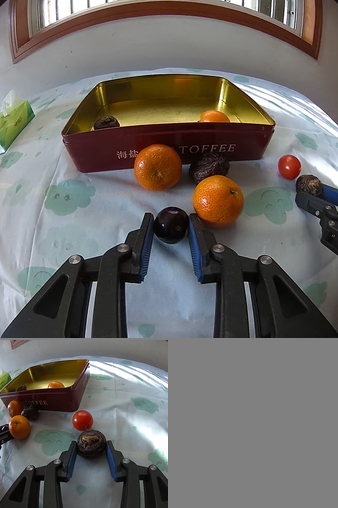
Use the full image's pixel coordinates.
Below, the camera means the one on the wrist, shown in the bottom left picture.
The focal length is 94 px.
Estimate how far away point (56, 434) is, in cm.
14.0
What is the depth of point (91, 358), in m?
0.397
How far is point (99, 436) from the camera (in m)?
0.112
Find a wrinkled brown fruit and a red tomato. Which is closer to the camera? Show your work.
Wrinkled brown fruit: pixel (91, 445), depth ≈ 10.5 cm
Red tomato: pixel (82, 420), depth ≈ 12.8 cm
Comparison: 10.5 < 12.8
Answer: wrinkled brown fruit
